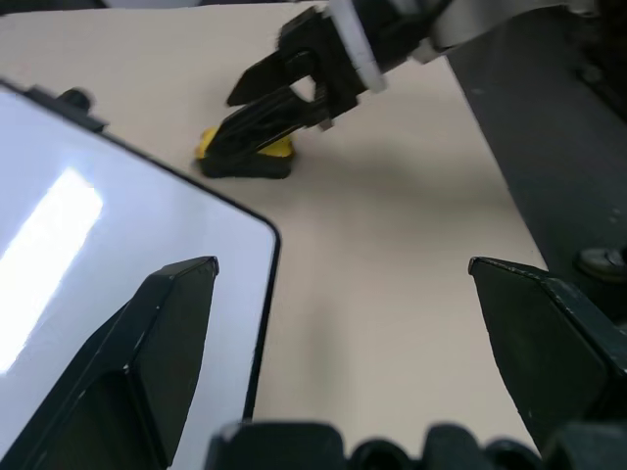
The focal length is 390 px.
Give me the depth of the spot at (199, 339). (Unit: cm) Roughly is fine. Just the number.
9
Looking at this photo, what's the depth of the spot at (204, 202), in cm? Roughly is fine. Just the number.
20
what depth is the spot at (53, 122) at
(Unit: cm) Roughly is fine. Just the number.
17
Say the depth of the spot at (233, 179). (Unit: cm) Roughly is fine. Just the number.
27
I need to know: is the spot at (187, 274) nearer the camera than the spot at (416, 33) is?
Yes
If I'm looking through this camera, how far away is the spot at (454, 23), in cm? Roughly is fine. Just the number.
20
Based on this photo, what's the distance between the spot at (233, 179) and the spot at (53, 122), in cm? Roughly is fine. Just the number.
12
